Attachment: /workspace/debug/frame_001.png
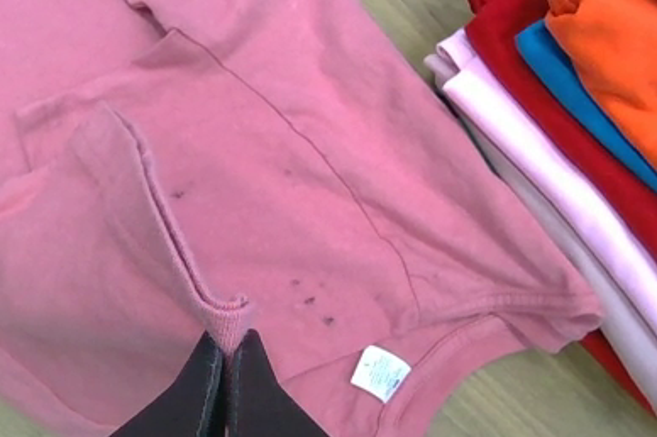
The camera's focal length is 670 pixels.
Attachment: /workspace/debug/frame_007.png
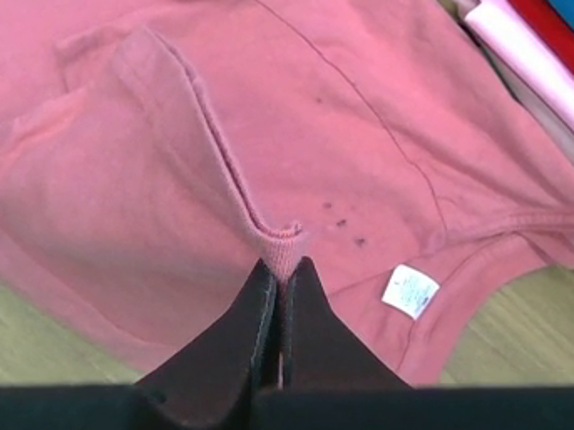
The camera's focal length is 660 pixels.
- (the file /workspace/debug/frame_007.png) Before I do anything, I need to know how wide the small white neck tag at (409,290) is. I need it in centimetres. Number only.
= 2.8
